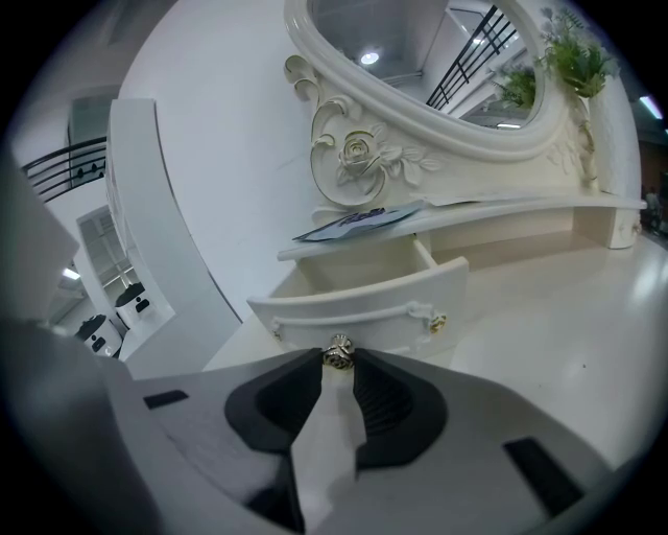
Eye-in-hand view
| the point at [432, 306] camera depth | 9.9 cm |
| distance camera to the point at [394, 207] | 18.7 cm |
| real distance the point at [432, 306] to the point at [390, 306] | 3.1 cm |
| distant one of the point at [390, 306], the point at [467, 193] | the point at [467, 193] |
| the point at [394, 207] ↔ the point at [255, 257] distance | 47.9 cm |
